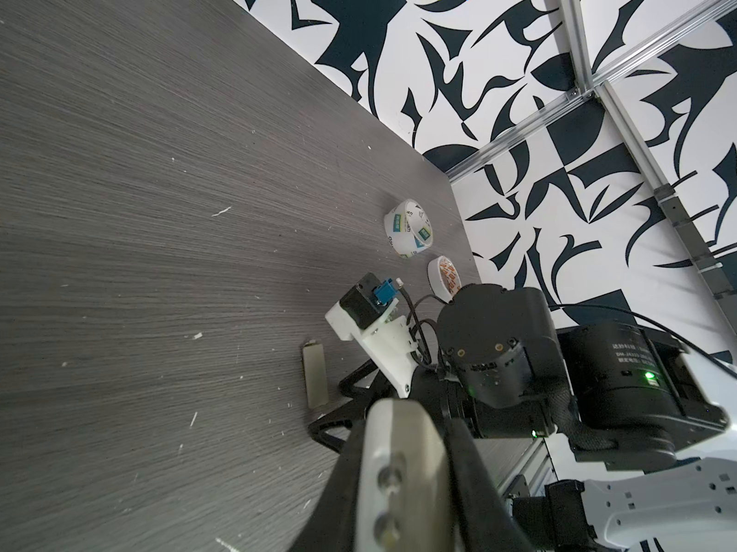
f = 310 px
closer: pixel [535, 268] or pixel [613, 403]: Pixel [613, 403].
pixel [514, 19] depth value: 55.9 centimetres.
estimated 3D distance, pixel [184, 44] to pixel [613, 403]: 50.3 centimetres.
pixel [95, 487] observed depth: 20.3 centimetres.
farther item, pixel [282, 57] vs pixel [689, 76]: Pixel [689, 76].
